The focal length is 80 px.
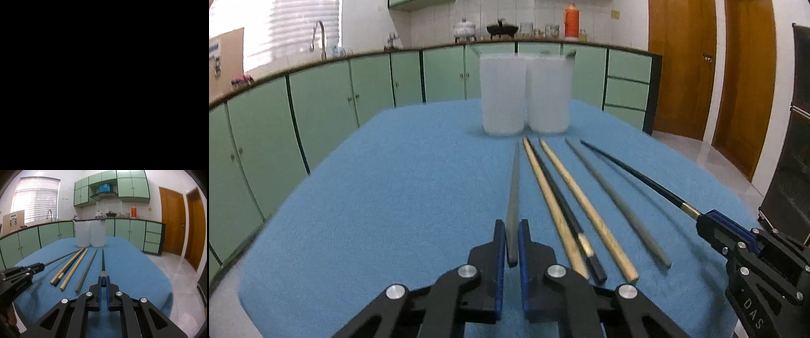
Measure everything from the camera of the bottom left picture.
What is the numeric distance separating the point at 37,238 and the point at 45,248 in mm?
1129

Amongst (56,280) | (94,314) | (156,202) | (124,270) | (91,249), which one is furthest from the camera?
(156,202)

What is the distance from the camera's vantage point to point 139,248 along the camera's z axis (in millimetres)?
1719

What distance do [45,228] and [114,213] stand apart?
1.712m

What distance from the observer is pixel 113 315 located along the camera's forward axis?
0.088 m

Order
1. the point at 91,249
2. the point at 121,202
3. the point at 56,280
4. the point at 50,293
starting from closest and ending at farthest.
1. the point at 50,293
2. the point at 56,280
3. the point at 91,249
4. the point at 121,202

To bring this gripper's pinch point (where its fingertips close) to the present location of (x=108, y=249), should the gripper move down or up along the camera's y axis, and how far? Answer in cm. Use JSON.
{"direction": "up", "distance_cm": 7.7}

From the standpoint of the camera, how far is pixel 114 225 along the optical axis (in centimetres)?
179.4

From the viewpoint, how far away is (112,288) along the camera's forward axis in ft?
0.283

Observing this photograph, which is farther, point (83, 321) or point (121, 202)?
point (121, 202)

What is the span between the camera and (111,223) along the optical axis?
1.808 meters

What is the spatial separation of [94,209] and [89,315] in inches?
114.76

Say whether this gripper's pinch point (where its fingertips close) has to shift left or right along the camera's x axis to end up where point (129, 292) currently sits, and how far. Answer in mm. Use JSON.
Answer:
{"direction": "right", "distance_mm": 45}

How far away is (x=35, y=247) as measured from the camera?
3.484 feet

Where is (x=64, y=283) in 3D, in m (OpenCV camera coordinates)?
(-0.076, 0.049, 0.136)

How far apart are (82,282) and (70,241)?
18.97 inches

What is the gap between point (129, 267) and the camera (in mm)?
202

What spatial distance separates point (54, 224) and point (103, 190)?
169.5 cm

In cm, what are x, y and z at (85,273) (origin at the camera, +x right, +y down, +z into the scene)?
(-4.0, 3.4, 17.7)

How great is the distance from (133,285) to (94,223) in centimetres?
30.5

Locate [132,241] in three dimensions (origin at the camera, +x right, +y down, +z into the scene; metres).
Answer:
(0.671, -0.397, 1.744)

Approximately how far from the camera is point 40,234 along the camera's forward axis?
1095 mm

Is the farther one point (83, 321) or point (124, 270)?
point (124, 270)

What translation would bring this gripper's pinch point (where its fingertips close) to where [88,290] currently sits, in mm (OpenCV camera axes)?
(-28, 21, 1)

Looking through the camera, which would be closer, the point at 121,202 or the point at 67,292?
the point at 67,292

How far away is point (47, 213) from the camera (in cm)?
145.9

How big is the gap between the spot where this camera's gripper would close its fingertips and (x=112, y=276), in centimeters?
4.6
